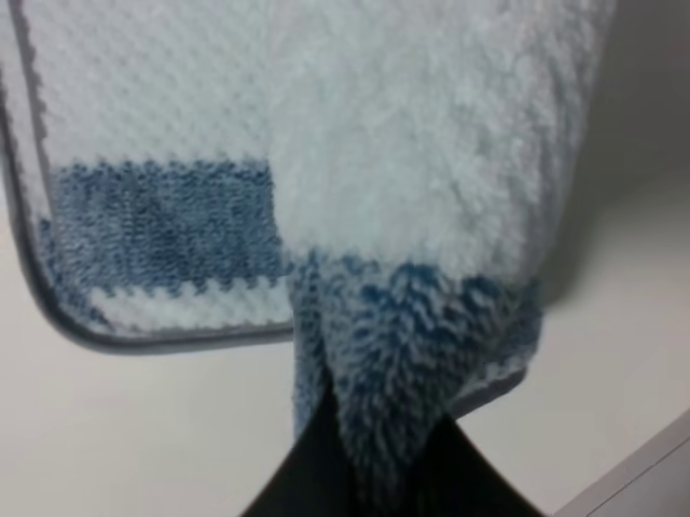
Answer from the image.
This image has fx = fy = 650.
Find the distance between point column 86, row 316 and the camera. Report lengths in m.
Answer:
Point column 86, row 316 sits about 0.249 m away.
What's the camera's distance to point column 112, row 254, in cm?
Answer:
Roughly 23.6 cm from the viewpoint.
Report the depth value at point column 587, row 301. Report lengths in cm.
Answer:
I'd say 23.0 cm.
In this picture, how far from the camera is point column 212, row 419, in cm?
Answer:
Point column 212, row 419 sits about 26.1 cm away.
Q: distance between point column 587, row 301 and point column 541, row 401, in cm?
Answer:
Around 4.1 cm.
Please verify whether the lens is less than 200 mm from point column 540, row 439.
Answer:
no
